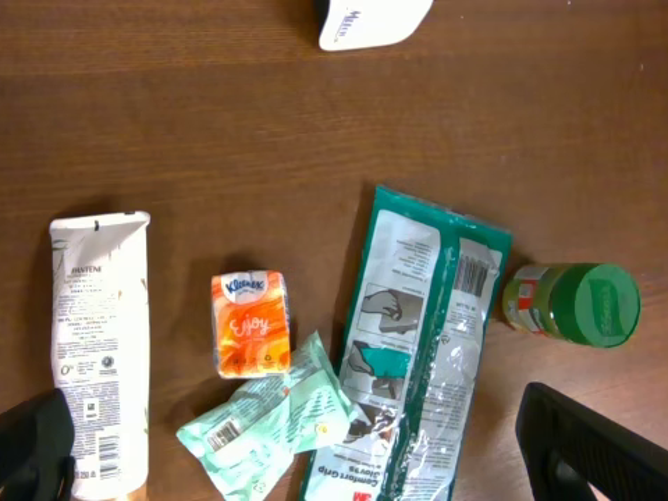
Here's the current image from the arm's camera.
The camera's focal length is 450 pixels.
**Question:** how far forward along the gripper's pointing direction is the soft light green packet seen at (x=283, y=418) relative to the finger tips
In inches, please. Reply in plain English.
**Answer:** In the gripper's forward direction, the gap from the tips to the soft light green packet seen at (x=283, y=418) measures 6.8 inches.

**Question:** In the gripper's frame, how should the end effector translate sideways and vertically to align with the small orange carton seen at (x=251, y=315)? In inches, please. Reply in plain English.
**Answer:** The sideways and vertical offset from the gripper's axis to the small orange carton seen at (x=251, y=315) is 1.3 inches left and 4.5 inches down.

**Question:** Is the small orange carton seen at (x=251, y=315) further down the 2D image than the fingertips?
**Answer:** No.

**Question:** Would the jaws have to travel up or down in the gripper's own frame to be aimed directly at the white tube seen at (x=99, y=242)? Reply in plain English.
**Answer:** For pointing at the white tube seen at (x=99, y=242), the required vertical shift in the gripper frame is down.

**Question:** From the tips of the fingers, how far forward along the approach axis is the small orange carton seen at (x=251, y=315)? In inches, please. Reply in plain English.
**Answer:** The forward offset of the small orange carton from the gripper's fingertips along the tool axis is 8.1 inches.

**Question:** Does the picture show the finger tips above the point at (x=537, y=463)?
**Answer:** Yes.

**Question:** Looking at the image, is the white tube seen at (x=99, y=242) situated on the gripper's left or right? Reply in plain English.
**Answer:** The side of the gripper that the white tube is on is the left.

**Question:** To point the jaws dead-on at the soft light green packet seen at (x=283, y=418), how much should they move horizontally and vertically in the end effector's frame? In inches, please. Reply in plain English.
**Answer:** The alignment correction needed for the soft light green packet seen at (x=283, y=418) in the end effector's frame is 0.4 inches left and 7.2 inches down.

